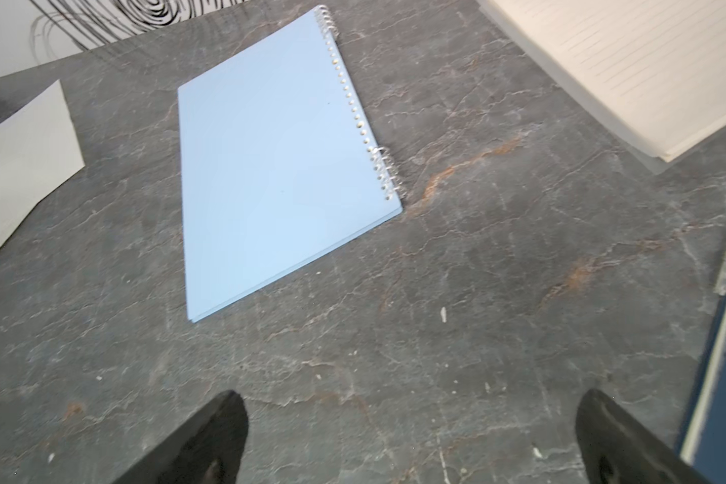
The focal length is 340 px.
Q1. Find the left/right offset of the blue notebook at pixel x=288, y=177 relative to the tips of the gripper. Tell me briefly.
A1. Something like 0.109 m left.

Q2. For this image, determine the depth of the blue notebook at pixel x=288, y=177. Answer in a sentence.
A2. Its depth is about 0.296 m.

